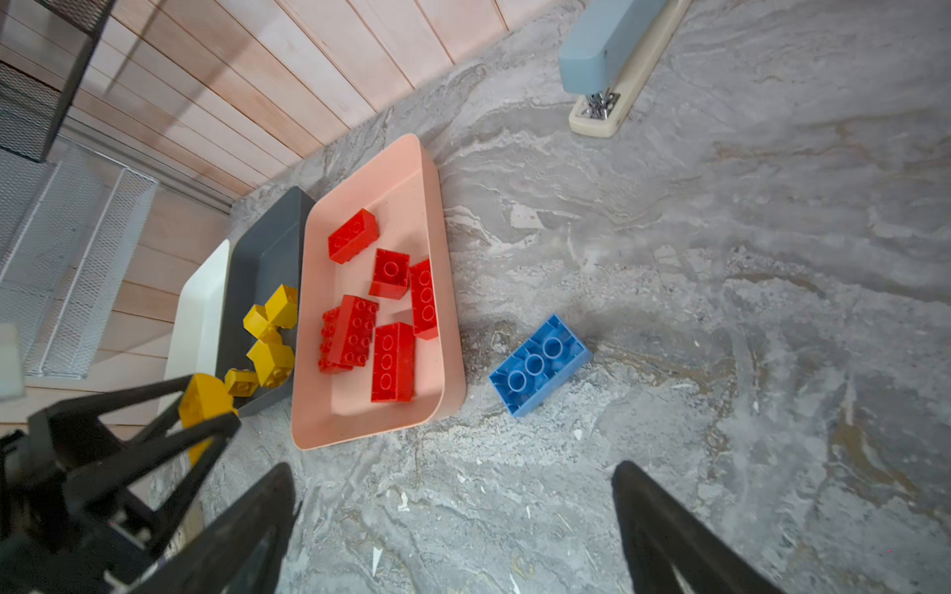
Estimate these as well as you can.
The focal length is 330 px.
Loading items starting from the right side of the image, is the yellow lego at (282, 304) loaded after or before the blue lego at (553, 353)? After
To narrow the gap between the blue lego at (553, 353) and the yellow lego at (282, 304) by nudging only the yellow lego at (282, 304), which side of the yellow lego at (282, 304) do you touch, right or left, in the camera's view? Left
